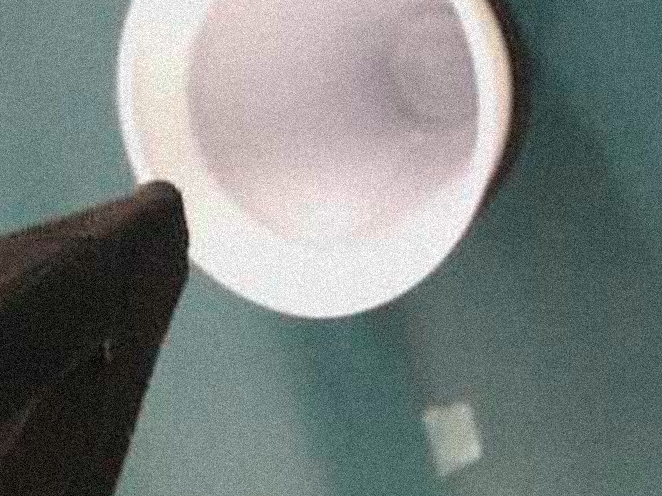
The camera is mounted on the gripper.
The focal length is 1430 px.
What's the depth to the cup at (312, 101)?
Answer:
330 mm
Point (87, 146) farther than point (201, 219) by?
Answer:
82 mm
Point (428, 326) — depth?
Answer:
366 mm
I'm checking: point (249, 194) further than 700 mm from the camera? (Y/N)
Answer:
N
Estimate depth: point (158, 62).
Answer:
289 mm
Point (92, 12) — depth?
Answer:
369 mm
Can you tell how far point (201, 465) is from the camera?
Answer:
380 mm
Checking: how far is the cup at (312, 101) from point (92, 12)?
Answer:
73 mm
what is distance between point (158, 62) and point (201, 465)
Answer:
130 mm
